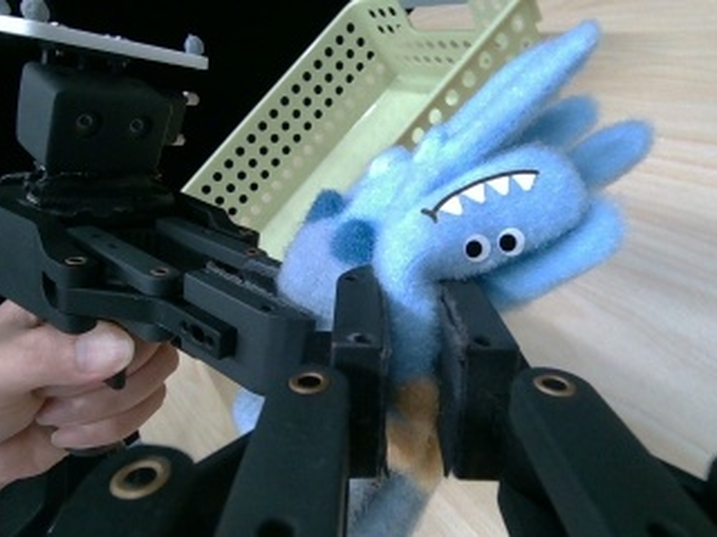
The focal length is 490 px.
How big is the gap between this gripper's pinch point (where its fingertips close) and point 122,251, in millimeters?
85

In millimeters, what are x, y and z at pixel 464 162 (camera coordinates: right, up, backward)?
(20, 20, -92)

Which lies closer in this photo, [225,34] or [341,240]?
[341,240]

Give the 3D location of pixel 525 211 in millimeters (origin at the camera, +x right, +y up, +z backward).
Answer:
(29, 10, -85)

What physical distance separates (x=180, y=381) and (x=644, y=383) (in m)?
0.347

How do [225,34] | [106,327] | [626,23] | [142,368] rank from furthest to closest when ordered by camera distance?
[225,34] → [626,23] → [142,368] → [106,327]

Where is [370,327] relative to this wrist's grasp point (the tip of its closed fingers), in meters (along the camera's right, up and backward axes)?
(-0.006, 0.000, 0.039)

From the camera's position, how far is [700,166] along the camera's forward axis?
24.4cm

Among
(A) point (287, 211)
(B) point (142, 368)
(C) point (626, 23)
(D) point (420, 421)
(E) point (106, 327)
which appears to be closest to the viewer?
(D) point (420, 421)

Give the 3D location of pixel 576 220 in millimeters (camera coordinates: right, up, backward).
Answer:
(38, 8, -85)

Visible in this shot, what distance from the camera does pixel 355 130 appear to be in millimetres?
465

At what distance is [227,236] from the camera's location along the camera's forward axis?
0.602 feet

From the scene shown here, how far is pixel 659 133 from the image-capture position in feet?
0.880

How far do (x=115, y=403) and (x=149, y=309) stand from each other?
2.96 inches

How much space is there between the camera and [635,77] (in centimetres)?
30.1

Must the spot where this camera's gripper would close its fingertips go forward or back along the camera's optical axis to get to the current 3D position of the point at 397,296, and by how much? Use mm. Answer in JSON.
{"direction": "back", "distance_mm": 24}

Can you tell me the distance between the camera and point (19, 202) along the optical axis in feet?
0.507

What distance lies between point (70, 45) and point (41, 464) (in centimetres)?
16.1

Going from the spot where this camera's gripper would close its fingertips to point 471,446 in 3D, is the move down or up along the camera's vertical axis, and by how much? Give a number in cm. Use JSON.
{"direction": "down", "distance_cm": 1.8}

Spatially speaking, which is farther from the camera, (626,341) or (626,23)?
(626,23)

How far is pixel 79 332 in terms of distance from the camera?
140mm

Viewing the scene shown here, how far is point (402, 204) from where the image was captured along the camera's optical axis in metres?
0.096

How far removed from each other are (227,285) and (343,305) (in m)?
0.059

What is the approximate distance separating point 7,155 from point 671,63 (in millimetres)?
906

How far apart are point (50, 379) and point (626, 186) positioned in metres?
0.278

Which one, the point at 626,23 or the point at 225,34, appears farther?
the point at 225,34

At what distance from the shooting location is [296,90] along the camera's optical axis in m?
0.454
